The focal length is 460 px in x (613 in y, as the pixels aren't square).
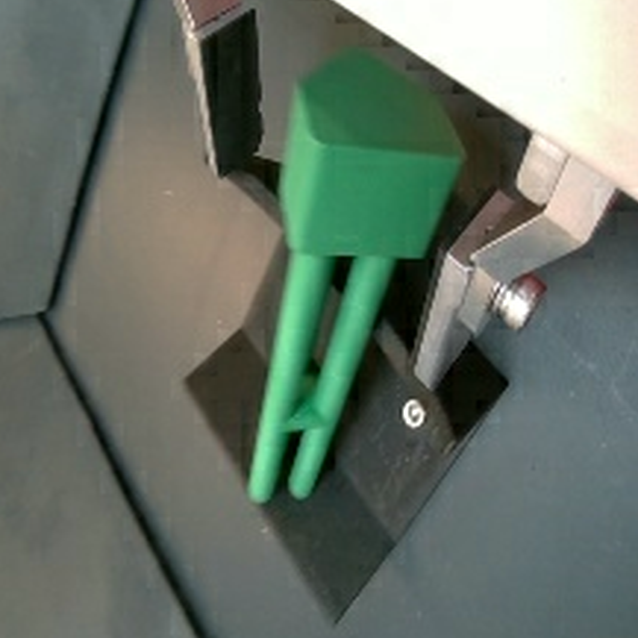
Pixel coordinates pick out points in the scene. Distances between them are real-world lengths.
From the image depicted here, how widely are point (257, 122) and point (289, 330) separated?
0.193ft

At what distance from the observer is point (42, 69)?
0.306 metres

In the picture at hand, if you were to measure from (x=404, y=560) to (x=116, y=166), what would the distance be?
0.273 m

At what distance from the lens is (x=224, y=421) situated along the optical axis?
0.236m

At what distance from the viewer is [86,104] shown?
0.317m

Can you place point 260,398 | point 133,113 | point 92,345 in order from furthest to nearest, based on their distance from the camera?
point 92,345
point 133,113
point 260,398

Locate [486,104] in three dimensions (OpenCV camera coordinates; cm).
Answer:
(6.9, -6.7, 19.2)

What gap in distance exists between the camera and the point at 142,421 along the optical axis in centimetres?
32.5

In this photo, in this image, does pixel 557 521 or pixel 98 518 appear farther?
pixel 98 518

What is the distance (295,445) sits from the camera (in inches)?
8.87

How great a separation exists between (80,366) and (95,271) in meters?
0.063

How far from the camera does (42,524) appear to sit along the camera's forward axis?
320 mm

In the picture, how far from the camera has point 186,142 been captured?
11.23 inches

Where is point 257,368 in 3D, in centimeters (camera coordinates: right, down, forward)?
(-3.4, 2.1, 25.0)

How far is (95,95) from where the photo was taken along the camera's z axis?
31.6cm

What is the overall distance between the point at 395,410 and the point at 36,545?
0.272 meters

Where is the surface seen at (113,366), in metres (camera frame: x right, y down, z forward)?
(-0.156, 0.027, 0.340)

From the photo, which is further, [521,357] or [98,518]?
[98,518]

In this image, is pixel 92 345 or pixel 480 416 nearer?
pixel 480 416

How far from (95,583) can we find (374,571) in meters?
0.209

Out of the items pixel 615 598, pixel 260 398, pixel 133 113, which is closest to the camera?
pixel 615 598

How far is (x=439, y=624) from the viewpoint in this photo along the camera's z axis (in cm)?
21.4
